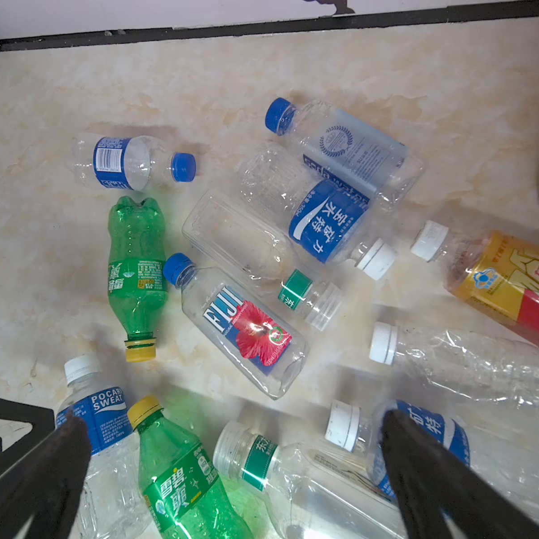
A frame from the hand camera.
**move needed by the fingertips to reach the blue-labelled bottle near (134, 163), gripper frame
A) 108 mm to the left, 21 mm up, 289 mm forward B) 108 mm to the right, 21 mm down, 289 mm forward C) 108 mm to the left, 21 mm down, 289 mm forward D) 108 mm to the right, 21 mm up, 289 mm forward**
A)

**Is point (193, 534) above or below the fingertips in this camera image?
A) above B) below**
B)

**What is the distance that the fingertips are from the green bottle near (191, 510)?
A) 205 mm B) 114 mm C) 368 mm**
A)

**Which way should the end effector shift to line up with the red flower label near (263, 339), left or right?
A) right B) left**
A)

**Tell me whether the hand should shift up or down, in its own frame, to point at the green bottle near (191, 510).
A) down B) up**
A)

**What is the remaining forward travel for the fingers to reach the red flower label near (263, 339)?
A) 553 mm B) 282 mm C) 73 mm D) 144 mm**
D)

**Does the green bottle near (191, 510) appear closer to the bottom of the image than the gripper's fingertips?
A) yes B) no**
A)

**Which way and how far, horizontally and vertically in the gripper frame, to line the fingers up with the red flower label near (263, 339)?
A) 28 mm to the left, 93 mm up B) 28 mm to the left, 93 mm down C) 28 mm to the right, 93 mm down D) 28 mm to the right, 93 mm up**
C)

